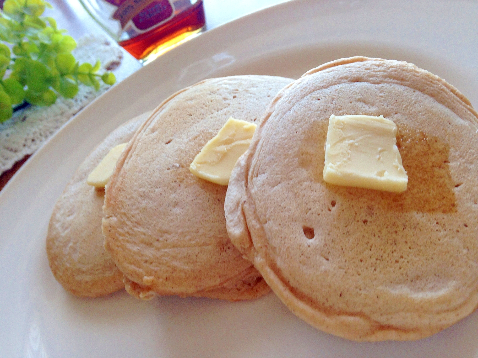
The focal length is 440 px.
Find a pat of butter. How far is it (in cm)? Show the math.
Pixel: (363, 153)
Edge pixels: (328, 126), (405, 186)
Span in pixels = sqrt((405 - 328)**2 + (186 - 126)**2) = 98 px
Actual span ~ 3.7 cm
Distance from the camera = focal length * actual span / span in pixels = 440 * 3.7 / 98 = 16.6 cm
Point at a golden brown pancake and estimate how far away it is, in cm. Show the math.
Pixel: (181, 201)
Edge pixels: (162, 293), (206, 81)
Span in pixels = sqrt((206 - 162)**2 + (293 - 81)**2) = 217 px
Actual span ~ 9.7 cm
Distance from the camera = focal length * actual span / span in pixels = 440 * 9.7 / 217 = 19.7 cm
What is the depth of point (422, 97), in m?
0.187
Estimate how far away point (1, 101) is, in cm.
27.0
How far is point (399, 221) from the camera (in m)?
0.169
